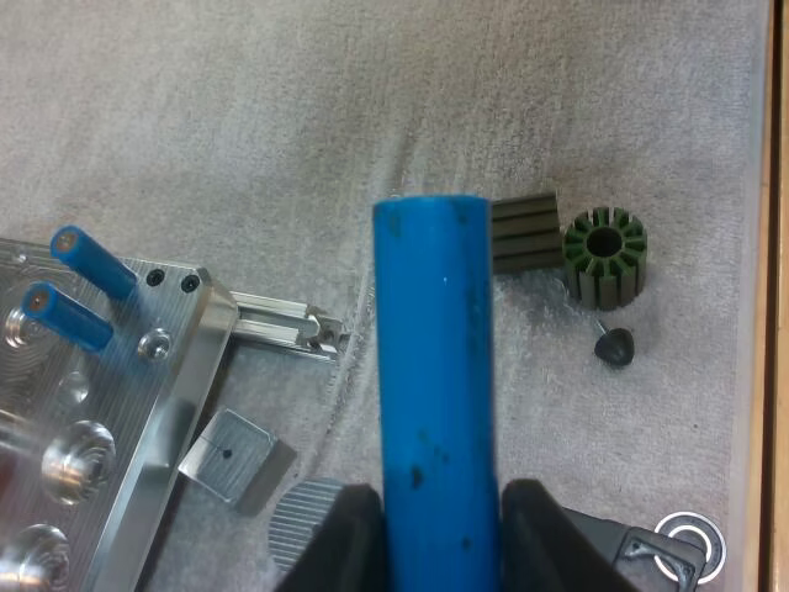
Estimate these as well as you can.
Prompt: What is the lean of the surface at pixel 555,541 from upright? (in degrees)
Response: around 34°

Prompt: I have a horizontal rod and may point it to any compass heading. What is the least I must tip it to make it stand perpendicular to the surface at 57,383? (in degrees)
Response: around 89°

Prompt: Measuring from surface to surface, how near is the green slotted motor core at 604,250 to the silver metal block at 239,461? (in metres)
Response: around 0.17 m

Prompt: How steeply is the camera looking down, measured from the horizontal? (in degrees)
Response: around 61°

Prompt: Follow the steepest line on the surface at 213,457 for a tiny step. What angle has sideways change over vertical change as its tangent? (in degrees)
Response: around 88°

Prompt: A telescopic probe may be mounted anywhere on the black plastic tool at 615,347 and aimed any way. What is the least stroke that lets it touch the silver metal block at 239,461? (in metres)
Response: around 0.16 m

